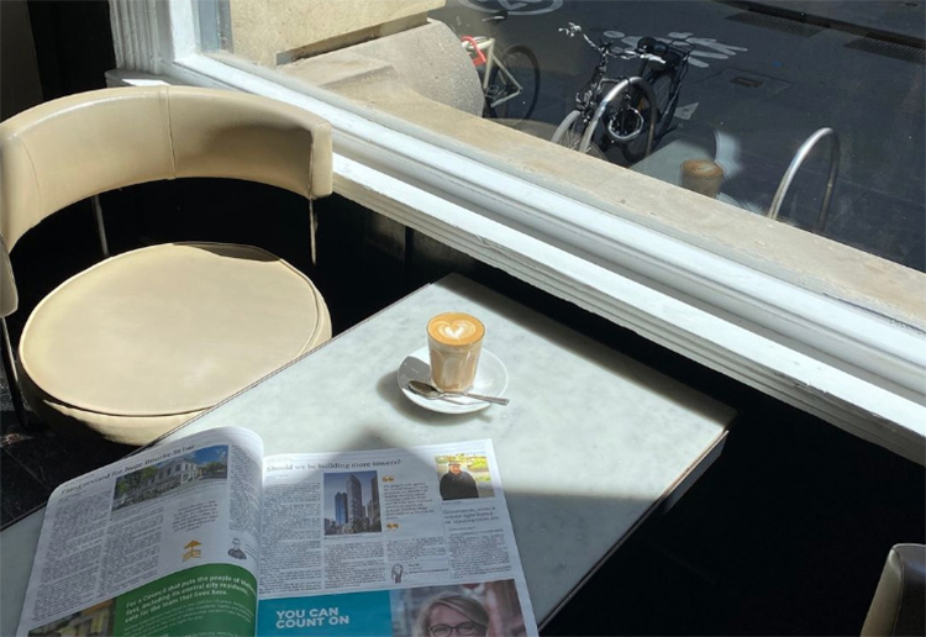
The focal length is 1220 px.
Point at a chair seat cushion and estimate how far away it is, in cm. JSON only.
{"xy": [171, 330], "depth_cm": 175.2}
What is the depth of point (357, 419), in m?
1.48
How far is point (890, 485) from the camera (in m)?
1.53
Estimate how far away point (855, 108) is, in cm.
261.9
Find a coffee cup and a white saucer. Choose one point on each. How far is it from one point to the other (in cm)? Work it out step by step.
Coffee cup: pixel (454, 349), depth ≈ 145.0 cm
White saucer: pixel (453, 405), depth ≈ 148.0 cm
Gap in the image plane ≈ 6.8 cm
Depth gap = 148.0 - 145.0 = 3.0 cm
Total distance = √(gap in the image plane² + depth gap²) = √(6.8² + 3.0²) = 7.4 cm
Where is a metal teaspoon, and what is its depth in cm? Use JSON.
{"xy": [438, 393], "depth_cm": 149.1}
